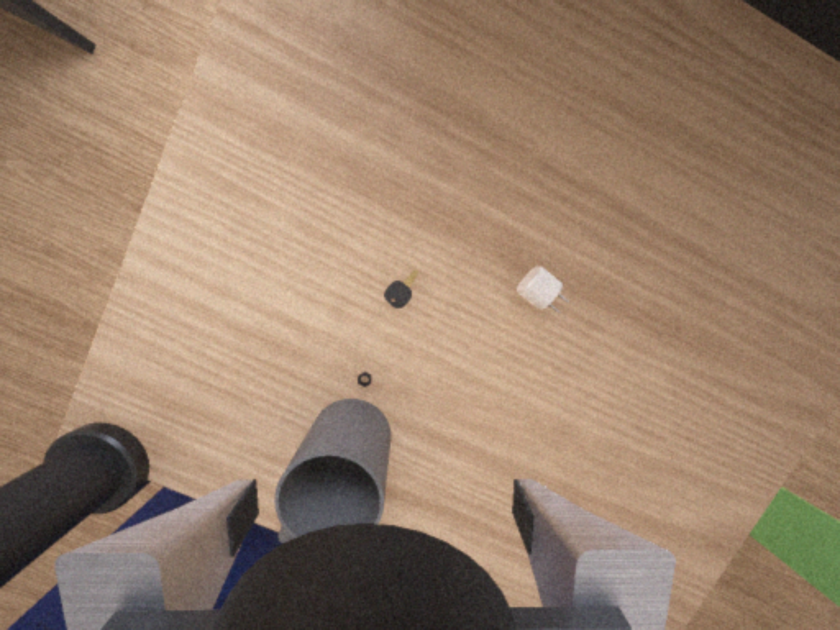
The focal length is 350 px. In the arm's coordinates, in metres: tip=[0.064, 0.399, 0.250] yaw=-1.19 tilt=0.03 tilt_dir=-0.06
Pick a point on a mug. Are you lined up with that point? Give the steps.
Mug: at (337, 478)
Spot straight below the gripper: (400, 350)
Error right in the picture ≈ -0.063 m
Error up in the picture ≈ -0.127 m
Picture right, in the arm's axes = (cos(yaw), sin(yaw)) = (cos(-1.19), sin(-1.19)) = (0.372, -0.928)
Picture up, in the arm's axes = (-sin(yaw), cos(yaw)) = (0.928, 0.372)
Move = error right * picture right + error up * picture up = -0.063 * (0.372, -0.928) + (-0.127) * (0.928, 0.372) = (-0.141, 0.011) m
Target = tip + move = (0.064, 0.399) + (-0.141, 0.011) = (-0.077, 0.410) m
Length of the move = sqrt((-0.141)^2 + 0.011^2) = 0.141 m
Lined up (within 0.02 m)? 0.141 >= 0.02, so no
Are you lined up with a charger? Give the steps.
Charger: at (540, 287)
Spot straight below the gripper: (400, 350)
Error right in the picture ≈ 0.127 m
Error up in the picture ≈ 0.068 m
Picture right, in the arm's axes = (cos(yaw), sin(yaw)) = (cos(-1.19), sin(-1.19)) = (0.372, -0.928)
Picture up, in the arm's axes = (-sin(yaw), cos(yaw)) = (0.928, 0.372)
Move = error right * picture right + error up * picture up = 0.127 * (0.372, -0.928) + 0.068 * (0.928, 0.372) = (0.110, -0.093) m
Target = tip + move = (0.064, 0.399) + (0.110, -0.093) = (0.174, 0.306) m
Length of the move = sqrt(0.110^2 + (-0.093)^2) = 0.144 m
Lined up (within 0.02 m)? 0.144 >= 0.02, so no
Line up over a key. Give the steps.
Key: at (401, 291)
Spot straight below the gripper: (400, 350)
Error right in the picture ≈ -0.001 m
Error up in the picture ≈ 0.061 m
Picture right, in the arm's axes = (cos(yaw), sin(yaw)) = (cos(-1.19), sin(-1.19)) = (0.372, -0.928)
Picture up, in the arm's axes = (-sin(yaw), cos(yaw)) = (0.928, 0.372)
Move = error right * picture right + error up * picture up = -0.001 * (0.372, -0.928) + 0.061 * (0.928, 0.372) = (0.056, 0.024) m
Target = tip + move = (0.064, 0.399) + (0.056, 0.024) = (0.120, 0.423) m
Length of the move = sqrt(0.056^2 + 0.024^2) = 0.061 m
Lined up to begin with (within 0.02 m)? 0.061 >= 0.02, so no
